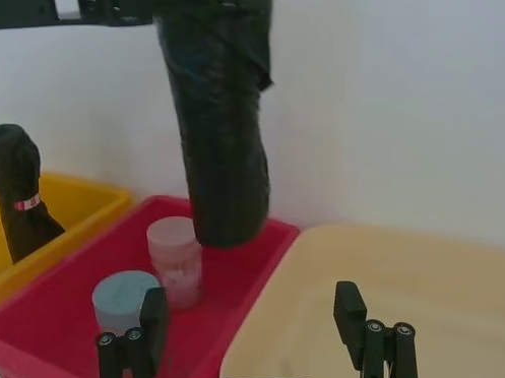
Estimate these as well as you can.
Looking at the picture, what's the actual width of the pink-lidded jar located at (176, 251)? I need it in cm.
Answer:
About 4.3 centimetres.
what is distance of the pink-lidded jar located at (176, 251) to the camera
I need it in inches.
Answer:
It's about 13.9 inches away.
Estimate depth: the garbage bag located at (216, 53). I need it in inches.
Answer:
I'd say 6.6 inches.
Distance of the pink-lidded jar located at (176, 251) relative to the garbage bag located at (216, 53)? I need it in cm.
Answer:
Around 21.8 centimetres, point to point.
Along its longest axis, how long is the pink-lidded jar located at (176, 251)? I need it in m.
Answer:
I'd guess 0.088 metres.
